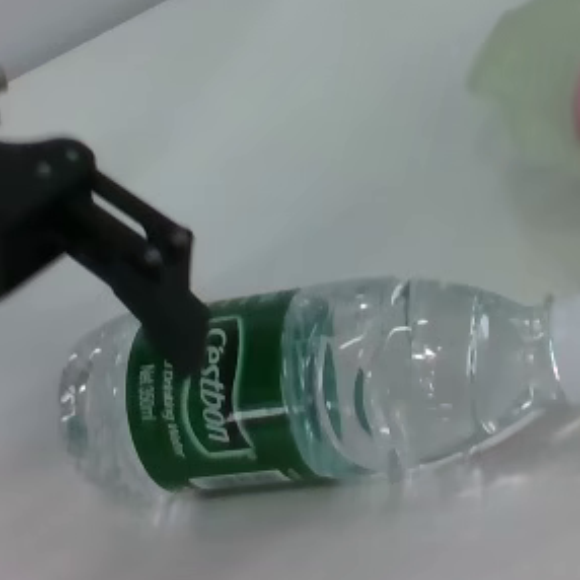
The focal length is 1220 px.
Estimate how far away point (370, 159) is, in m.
0.585
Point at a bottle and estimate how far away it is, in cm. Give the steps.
Location: (337, 382)
Endpoints: (336, 282), (352, 478)
Span in pixels = sqrt((352 - 336)^2 + (478 - 282)^2) = 197 px
Real span: about 6.0 cm
Distance = focal length * real span / span in pixels = 1220 * 6.0 / 197 = 37.2 cm
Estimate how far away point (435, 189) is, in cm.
54.0
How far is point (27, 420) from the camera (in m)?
0.491
